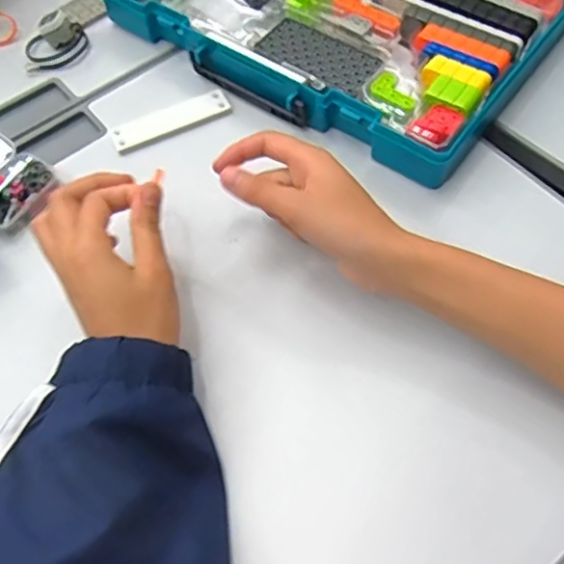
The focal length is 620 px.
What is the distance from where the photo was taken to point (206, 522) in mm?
340

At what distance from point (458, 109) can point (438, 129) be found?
0.081 ft

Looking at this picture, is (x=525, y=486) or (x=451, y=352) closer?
(x=525, y=486)

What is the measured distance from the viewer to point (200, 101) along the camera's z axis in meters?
0.526

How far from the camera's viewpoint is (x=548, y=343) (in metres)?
0.353

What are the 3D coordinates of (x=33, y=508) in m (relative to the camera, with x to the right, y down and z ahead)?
(-0.126, 0.115, 0.313)

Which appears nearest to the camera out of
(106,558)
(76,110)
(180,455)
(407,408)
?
(106,558)

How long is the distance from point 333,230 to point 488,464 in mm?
169

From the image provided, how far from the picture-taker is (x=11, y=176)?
1.576 feet

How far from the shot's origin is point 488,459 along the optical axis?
37.0 centimetres

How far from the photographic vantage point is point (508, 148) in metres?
0.496

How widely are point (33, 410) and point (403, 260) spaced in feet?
0.756

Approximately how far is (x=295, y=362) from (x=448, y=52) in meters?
0.282

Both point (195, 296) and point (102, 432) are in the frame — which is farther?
point (195, 296)

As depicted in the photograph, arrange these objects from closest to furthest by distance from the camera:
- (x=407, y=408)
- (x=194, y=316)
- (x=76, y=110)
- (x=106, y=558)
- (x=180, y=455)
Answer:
(x=106, y=558) → (x=180, y=455) → (x=407, y=408) → (x=194, y=316) → (x=76, y=110)

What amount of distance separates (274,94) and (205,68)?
71 mm

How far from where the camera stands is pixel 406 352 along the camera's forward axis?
40.3cm

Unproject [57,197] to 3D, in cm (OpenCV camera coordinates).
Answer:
(-14.1, -5.3, 38.9)

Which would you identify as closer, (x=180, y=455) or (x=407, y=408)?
(x=180, y=455)

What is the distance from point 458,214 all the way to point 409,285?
13.3cm

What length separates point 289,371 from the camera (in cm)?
39.6

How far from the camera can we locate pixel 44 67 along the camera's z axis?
56.7cm

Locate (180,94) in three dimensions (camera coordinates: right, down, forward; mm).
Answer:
(-87, -162, 535)
